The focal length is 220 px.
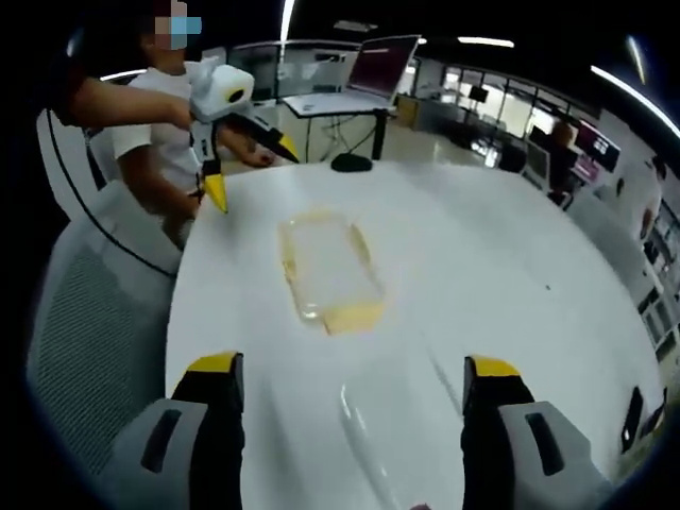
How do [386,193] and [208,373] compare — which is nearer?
[208,373]

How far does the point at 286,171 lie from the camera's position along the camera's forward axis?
49.0 cm

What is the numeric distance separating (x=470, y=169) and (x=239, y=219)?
705 mm

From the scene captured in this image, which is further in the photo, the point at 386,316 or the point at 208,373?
the point at 386,316

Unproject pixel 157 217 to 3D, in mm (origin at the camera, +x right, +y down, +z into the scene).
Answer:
(-574, -122, 483)

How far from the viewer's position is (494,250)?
346 millimetres

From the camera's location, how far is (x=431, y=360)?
20.9 centimetres

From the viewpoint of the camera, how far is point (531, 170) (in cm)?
153.8

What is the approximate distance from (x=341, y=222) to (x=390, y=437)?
30.3cm

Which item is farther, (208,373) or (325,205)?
(325,205)

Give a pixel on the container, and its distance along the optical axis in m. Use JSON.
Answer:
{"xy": [329, 269], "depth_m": 0.287}

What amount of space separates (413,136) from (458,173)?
12.479 feet

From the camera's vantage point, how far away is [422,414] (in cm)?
16.8

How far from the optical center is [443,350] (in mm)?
217

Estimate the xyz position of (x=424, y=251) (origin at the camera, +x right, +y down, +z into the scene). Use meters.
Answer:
(0.112, -0.010, 0.326)

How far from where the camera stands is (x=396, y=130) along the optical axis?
152.39 inches

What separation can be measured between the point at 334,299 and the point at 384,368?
96 mm

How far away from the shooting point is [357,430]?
0.515 ft
